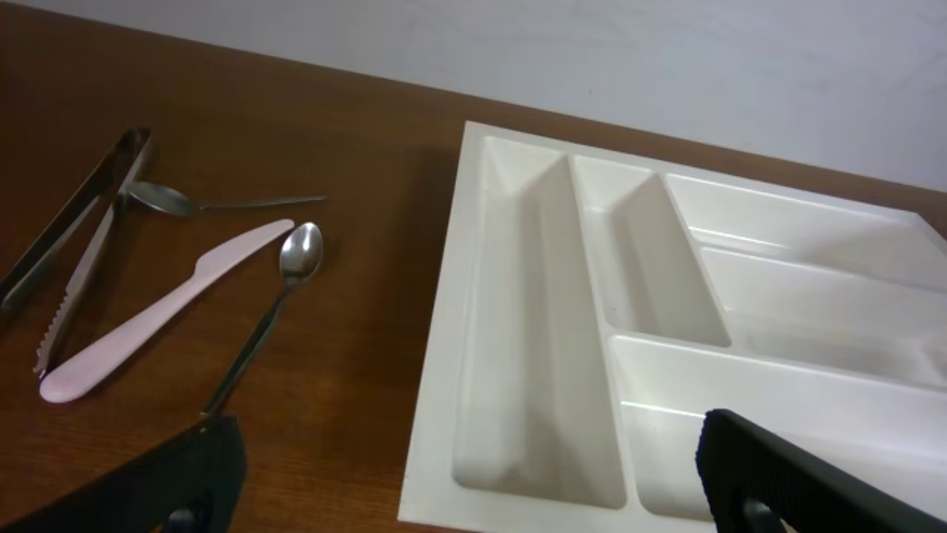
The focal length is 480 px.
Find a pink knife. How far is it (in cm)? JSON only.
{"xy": [83, 370], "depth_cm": 23.2}
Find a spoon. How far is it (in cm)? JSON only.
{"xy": [301, 253], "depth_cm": 30.7}
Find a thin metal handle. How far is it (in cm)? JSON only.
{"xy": [264, 327], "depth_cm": 27.7}
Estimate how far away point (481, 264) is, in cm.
35.8
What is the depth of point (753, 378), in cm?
26.8
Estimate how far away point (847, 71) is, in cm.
55.8
